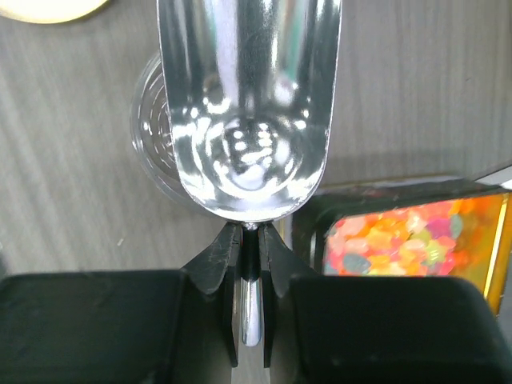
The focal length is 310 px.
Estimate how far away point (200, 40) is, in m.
0.11
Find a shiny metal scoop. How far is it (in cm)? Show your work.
Location: (250, 64)
Edges: (169, 111), (331, 111)
Apparent size = 331 - 169 = 162 px
True size ≈ 6.2 cm
Distance from the camera = focal length × true size / apparent size = 310 × 6.2 / 162 = 11.9 cm
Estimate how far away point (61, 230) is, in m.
0.17
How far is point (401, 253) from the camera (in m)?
0.25
